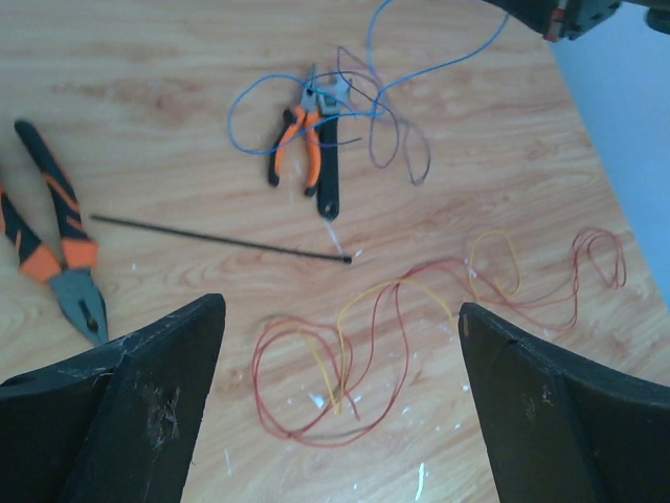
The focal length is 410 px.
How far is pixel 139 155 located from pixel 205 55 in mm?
141

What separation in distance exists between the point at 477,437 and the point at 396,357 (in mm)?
135

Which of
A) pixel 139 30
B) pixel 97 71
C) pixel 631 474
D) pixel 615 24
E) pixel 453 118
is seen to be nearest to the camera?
pixel 631 474

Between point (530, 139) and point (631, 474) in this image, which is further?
point (530, 139)

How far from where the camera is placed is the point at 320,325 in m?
0.412

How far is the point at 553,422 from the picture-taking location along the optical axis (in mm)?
82

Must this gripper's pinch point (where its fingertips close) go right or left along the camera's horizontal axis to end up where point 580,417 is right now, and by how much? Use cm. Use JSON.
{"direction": "right", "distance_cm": 4.3}

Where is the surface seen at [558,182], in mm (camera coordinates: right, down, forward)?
(341, -114, 638)

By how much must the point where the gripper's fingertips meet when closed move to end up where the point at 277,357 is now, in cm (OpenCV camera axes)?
(-5.9, 7.8, 23.7)

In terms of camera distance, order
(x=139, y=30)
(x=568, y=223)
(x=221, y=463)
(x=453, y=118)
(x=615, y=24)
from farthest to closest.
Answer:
(x=615, y=24) → (x=568, y=223) → (x=453, y=118) → (x=139, y=30) → (x=221, y=463)

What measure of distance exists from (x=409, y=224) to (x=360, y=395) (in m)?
0.206

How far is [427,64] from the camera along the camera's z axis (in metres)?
0.582

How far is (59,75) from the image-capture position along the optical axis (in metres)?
0.369

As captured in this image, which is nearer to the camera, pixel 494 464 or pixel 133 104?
pixel 494 464

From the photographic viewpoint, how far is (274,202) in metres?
0.427

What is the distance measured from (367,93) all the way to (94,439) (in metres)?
0.512

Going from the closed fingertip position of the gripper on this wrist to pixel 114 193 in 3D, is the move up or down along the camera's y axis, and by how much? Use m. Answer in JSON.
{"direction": "up", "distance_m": 0.074}

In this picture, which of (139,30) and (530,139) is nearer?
(139,30)

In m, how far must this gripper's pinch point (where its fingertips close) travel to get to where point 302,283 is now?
0.270

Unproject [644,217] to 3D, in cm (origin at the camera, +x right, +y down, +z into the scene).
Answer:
(54.8, -6.8, 73.1)

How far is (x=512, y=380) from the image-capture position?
0.101 m

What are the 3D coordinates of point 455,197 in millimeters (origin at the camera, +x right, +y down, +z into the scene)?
(150, -76, 536)

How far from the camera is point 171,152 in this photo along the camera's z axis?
15.52 inches

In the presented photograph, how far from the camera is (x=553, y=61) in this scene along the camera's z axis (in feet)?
2.373

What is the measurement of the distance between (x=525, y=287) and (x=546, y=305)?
44 millimetres

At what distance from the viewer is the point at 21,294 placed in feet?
1.035

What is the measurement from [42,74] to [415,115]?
1.345 feet
